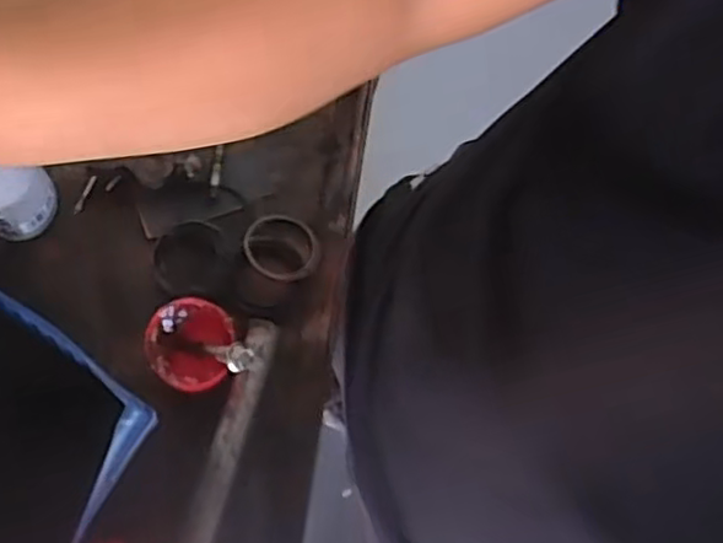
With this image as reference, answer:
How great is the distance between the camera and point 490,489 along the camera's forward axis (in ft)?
1.356

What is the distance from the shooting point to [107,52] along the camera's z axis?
0.953 feet

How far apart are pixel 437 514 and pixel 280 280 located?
23.5cm

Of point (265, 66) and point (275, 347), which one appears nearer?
point (265, 66)

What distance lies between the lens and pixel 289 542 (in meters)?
0.581

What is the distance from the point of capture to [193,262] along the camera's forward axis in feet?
2.036

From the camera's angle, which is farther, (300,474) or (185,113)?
(300,474)

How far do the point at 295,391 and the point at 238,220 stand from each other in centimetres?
14.9

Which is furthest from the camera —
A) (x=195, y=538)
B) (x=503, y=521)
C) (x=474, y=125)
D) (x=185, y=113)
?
(x=474, y=125)

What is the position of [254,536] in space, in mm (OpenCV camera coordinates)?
(-77, 192, 575)

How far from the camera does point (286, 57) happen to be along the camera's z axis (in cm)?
33.6

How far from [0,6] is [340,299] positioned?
0.393 m

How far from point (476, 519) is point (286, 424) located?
0.195 meters

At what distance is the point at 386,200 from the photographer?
0.665 m

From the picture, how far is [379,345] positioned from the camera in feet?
1.594

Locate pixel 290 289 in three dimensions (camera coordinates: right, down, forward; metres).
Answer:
(-0.056, 0.014, 0.629)

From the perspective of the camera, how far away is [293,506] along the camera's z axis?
585 mm

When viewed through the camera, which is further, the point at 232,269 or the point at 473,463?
the point at 232,269

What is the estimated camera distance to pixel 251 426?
0.582m

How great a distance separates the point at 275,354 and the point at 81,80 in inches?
13.59

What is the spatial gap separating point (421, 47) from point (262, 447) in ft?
1.036

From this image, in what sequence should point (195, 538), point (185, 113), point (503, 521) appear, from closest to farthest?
point (185, 113) < point (503, 521) < point (195, 538)

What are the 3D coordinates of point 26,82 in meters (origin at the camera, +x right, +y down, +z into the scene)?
(-0.118, -0.067, 0.273)
